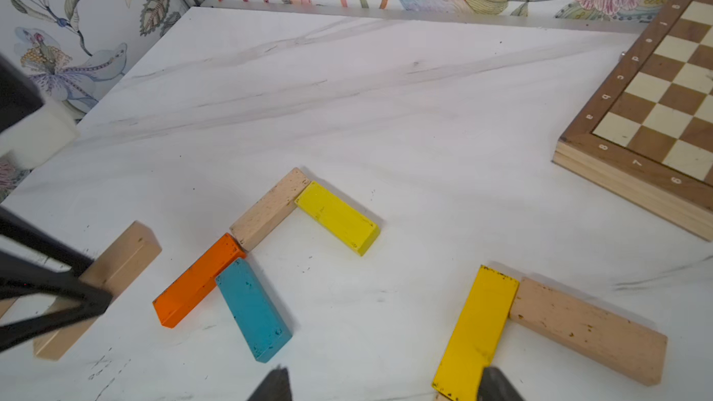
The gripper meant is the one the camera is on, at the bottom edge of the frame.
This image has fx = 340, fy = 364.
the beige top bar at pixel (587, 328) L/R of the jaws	Right
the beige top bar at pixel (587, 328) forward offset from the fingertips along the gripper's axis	10.6 centimetres
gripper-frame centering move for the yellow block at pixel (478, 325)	Right: 6.8 centimetres, down: 10.0 centimetres
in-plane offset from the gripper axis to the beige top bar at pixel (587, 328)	Right: 13.6 centimetres, down: 8.9 centimetres
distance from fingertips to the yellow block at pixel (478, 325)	17.0 centimetres
